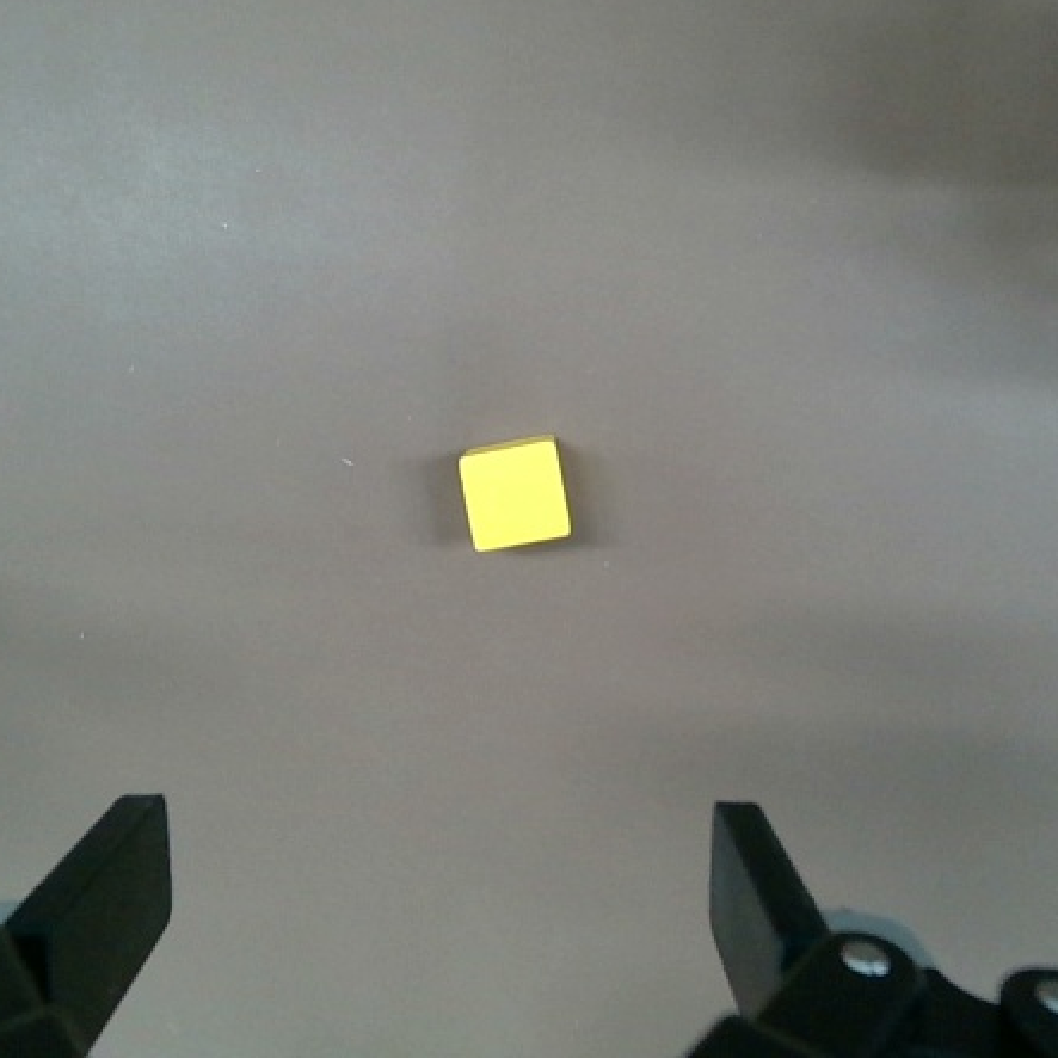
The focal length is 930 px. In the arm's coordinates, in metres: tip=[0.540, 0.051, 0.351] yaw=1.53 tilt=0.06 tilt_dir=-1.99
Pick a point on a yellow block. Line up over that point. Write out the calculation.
Yellow block: at (517, 497)
Going straight down, the gripper lands at: (514, 548)
Error right in the picture ≈ 0.002 m
Error up in the picture ≈ 0.026 m
Picture right, in the arm's axes = (cos(yaw), sin(yaw)) = (cos(1.53), sin(1.53)) = (0.041, 0.999)
Picture up, in the arm's axes = (-sin(yaw), cos(yaw)) = (-0.999, 0.041)
Move = error right × picture right + error up × picture up = 0.002 × (0.041, 0.999) + 0.026 × (-0.999, 0.041) = (-0.026, 0.003) m
New position = tip + move = (0.540, 0.051) + (-0.026, 0.003) = (0.514, 0.054) m
Length of the move = √((-0.026)² + 0.003²) = 0.026 m
Already lined up (within 0.02 m)? 0.026 ≥ 0.02, so no
